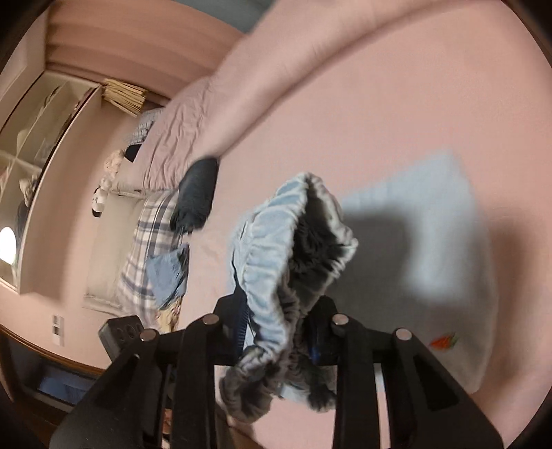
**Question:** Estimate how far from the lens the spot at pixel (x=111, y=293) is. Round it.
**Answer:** Around 93 cm

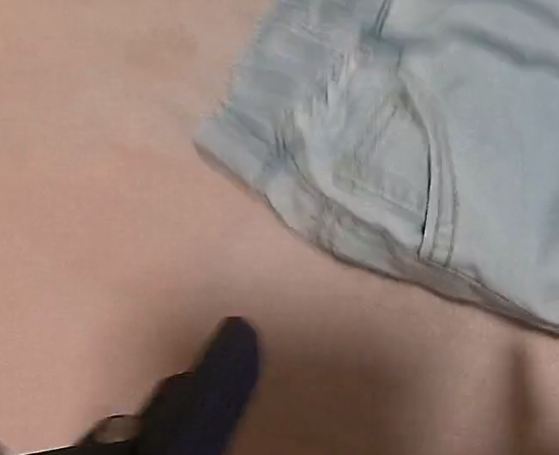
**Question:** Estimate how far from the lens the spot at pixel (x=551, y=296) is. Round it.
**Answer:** Around 16 cm

